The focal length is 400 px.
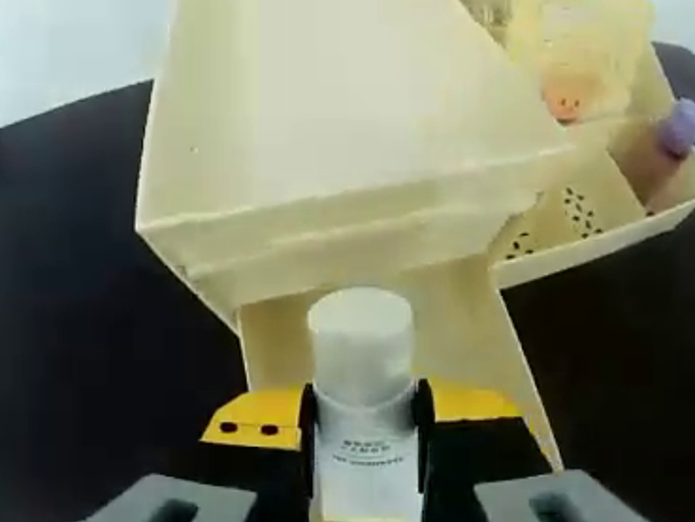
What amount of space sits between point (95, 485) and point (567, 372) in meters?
0.296

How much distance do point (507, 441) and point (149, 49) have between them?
48.3 centimetres

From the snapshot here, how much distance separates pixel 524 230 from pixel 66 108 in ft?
1.452

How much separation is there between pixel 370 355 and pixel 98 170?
11.58 inches

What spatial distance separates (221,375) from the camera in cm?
21.5

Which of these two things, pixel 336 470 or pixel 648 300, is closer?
pixel 336 470

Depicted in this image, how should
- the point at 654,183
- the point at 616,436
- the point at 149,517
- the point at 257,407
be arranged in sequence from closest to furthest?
the point at 149,517 → the point at 257,407 → the point at 616,436 → the point at 654,183

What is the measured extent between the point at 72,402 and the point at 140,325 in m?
0.075

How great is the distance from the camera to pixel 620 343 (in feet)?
0.710

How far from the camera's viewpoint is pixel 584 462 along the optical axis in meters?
0.185

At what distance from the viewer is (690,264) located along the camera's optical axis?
0.782 feet

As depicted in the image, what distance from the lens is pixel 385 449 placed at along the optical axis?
105mm

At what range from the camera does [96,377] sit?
0.687 ft

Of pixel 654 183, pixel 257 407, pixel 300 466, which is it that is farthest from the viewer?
pixel 654 183

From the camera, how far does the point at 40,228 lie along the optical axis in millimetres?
255

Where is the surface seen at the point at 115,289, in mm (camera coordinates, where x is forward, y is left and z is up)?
(236, 155, -24)

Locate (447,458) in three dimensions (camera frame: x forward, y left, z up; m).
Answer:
(0.074, -0.020, -0.042)

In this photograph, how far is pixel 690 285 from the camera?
9.08 inches

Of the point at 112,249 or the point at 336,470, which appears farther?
the point at 112,249

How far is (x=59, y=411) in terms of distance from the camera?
0.644 ft

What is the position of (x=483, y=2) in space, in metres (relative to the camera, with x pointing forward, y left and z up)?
(0.302, -0.129, 0.239)

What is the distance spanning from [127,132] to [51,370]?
0.684 ft
